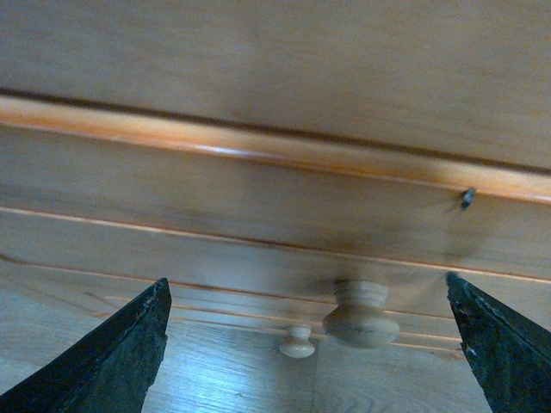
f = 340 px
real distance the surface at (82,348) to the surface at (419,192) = 2.9 inches
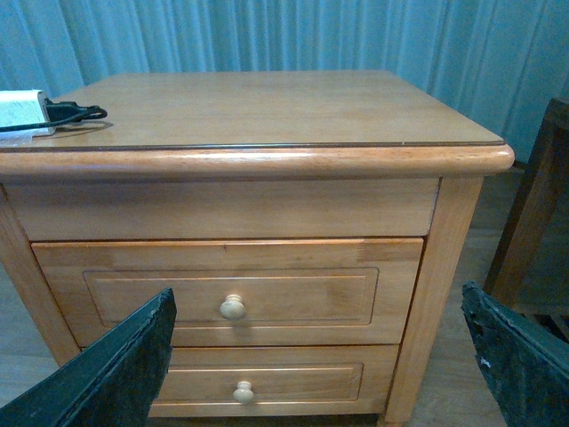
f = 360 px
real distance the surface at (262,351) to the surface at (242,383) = 2.5 inches
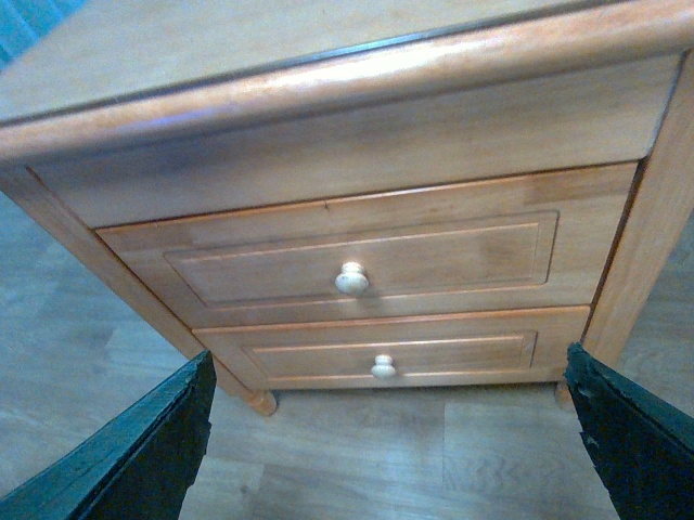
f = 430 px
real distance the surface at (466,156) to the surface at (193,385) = 7.8 inches
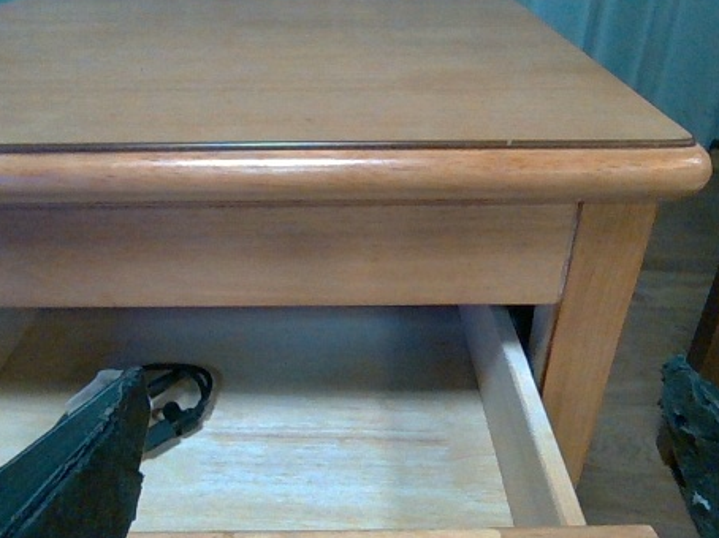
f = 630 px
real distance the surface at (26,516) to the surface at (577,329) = 12.1 inches
